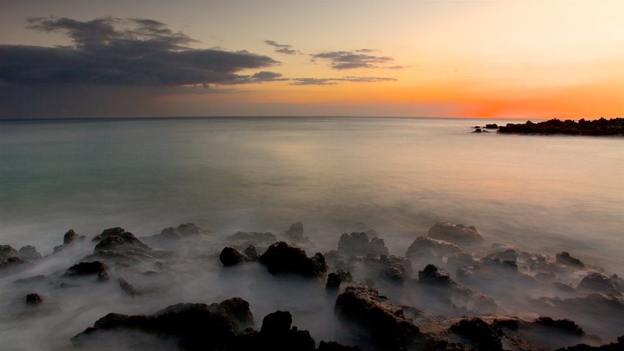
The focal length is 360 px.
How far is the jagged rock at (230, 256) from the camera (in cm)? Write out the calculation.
Opposite edges: (218, 257), (245, 257)
Actual span ≈ 39.1 cm
Span in the image = 245 − 218 = 27 px
Depth = focal length × actual span ÷ span in the image = 360 × 39.1 ÷ 27 = 521.3 cm
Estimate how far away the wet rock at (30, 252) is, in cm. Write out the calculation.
Opposite edges: (18, 253), (40, 253)
Actual span ≈ 35.3 cm
Span in the image = 40 − 18 = 22 px
Depth = focal length × actual span ÷ span in the image = 360 × 35.3 ÷ 22 = 577.6 cm
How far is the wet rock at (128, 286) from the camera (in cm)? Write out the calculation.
Opposite edges: (118, 278), (136, 295)
Actual span ≈ 31.9 cm
Span in the image = √((136 − 118)² + (295 − 278)²) = 25 px
Depth = focal length × actual span ÷ span in the image = 360 × 31.9 ÷ 25 = 459.4 cm
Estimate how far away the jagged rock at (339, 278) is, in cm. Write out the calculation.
Opposite edges: (325, 285), (352, 276)
Actual span ≈ 36.8 cm
Span in the image = √((352 − 325)² + (285 − 276)²) = 28 px
Depth = focal length × actual span ÷ span in the image = 360 × 36.8 ÷ 28 = 473.1 cm
